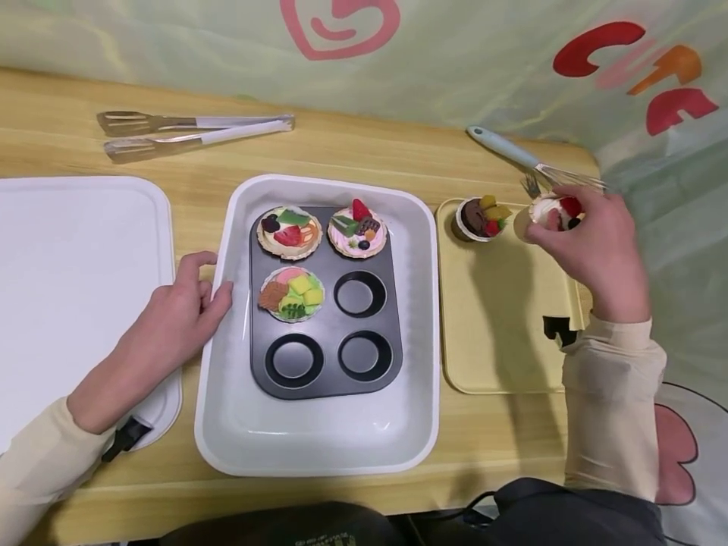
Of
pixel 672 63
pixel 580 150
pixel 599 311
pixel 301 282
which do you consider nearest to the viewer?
pixel 599 311

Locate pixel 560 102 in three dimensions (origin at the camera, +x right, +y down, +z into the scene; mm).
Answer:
(283, -274, 525)

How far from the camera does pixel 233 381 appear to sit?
15.68 inches

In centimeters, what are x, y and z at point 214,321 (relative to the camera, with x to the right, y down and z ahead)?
(-14.6, 5.3, 34.0)

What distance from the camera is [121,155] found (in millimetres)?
439

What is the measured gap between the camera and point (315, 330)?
0.422 m

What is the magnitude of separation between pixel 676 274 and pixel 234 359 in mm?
574

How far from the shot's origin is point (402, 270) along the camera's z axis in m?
0.493

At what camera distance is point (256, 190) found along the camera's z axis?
0.425 metres

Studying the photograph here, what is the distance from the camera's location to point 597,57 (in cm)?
43.1

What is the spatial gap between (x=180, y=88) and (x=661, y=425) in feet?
2.720

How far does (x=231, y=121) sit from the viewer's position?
0.472m

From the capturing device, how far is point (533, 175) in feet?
1.901

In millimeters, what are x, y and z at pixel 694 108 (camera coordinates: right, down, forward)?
(418, -231, 466)

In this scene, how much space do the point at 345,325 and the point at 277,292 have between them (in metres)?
0.098

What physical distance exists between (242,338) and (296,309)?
0.293 ft

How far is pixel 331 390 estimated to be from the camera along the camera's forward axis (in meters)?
0.405

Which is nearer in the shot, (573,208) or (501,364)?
(573,208)

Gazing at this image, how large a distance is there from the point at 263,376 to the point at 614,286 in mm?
353

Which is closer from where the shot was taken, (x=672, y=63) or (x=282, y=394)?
(x=282, y=394)

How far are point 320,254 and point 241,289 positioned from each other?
0.350ft

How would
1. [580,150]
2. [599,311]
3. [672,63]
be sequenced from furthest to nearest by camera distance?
1. [580,150]
2. [672,63]
3. [599,311]
